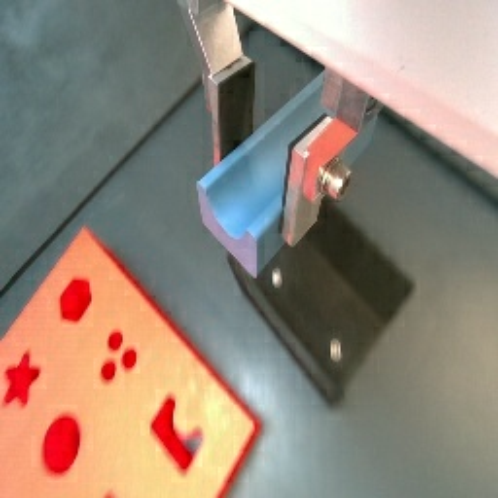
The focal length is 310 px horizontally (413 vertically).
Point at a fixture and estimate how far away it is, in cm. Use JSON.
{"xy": [329, 312], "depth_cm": 29.1}
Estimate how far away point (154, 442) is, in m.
0.242
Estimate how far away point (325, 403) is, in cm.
27.5
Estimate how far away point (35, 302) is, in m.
0.299
